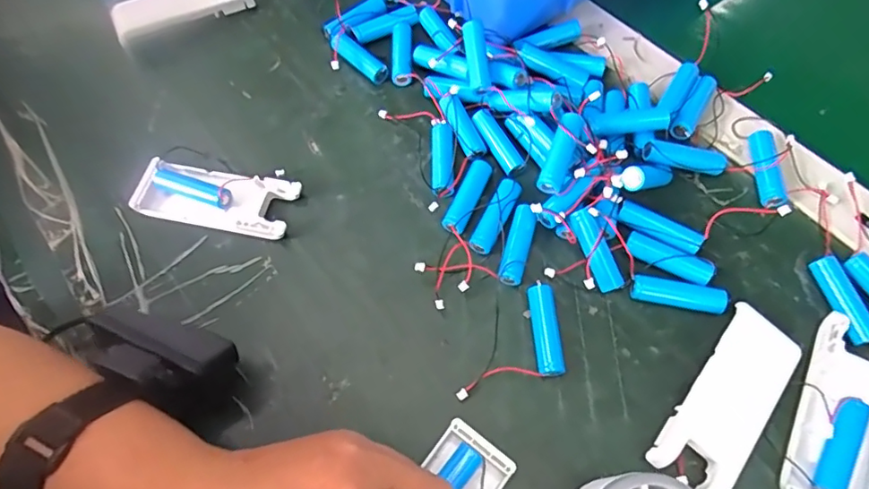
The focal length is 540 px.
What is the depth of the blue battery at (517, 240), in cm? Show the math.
Edges: (528, 204), (507, 284)
Actual size ~ 5.0 cm
Apparent size = sqrt((528 - 507)**2 + (284 - 204)**2) = 83 px
Distance from the camera = focal length * actual size / apparent size = 540 * 5.0 / 83 = 32.5 cm
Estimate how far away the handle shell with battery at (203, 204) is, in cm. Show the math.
Edges: (130, 196), (287, 224)
Actual size ~ 10.4 cm
Apparent size = sqrt((287 - 130)**2 + (224 - 196)**2) = 159 px
Distance from the camera = focal length * actual size / apparent size = 540 * 10.4 / 159 = 35.3 cm
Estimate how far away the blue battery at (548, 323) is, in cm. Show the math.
Edges: (539, 282), (552, 376)
Actual size ~ 5.4 cm
Apparent size = sqrt((552 - 539)**2 + (376 - 282)**2) = 95 px
Distance from the camera = focal length * actual size / apparent size = 540 * 5.4 / 95 = 30.7 cm
